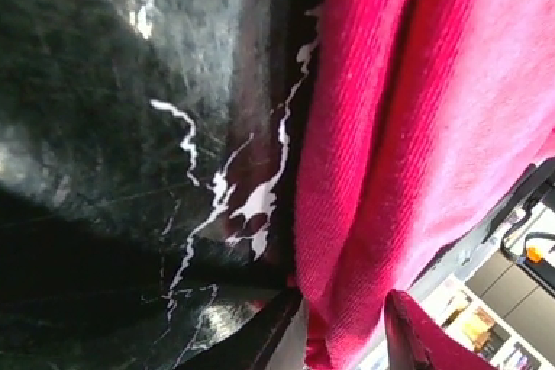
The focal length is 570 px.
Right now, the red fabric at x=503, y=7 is 8 centimetres from the gripper tips.
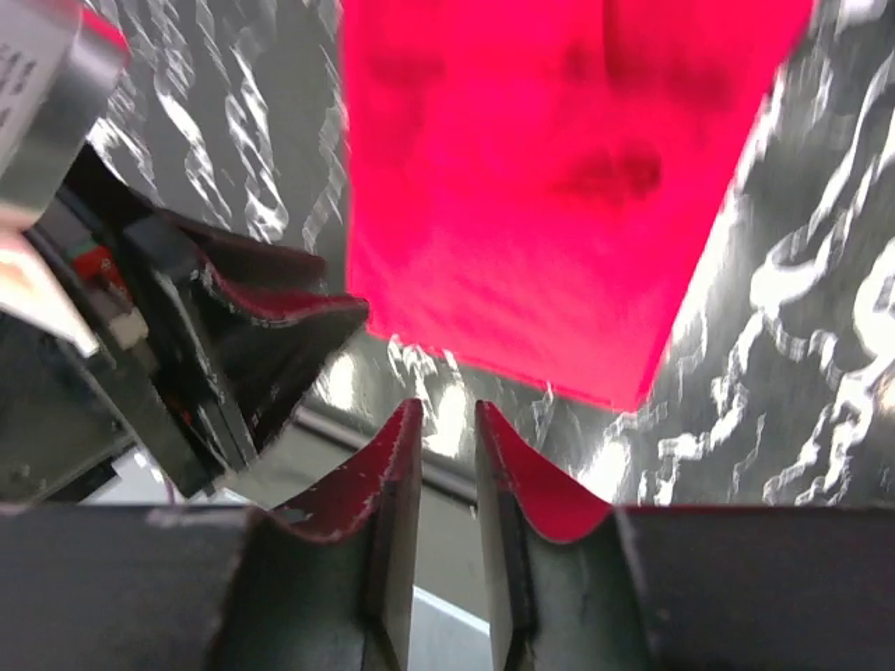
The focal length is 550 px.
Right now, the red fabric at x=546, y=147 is 15 centimetres from the gripper tips.
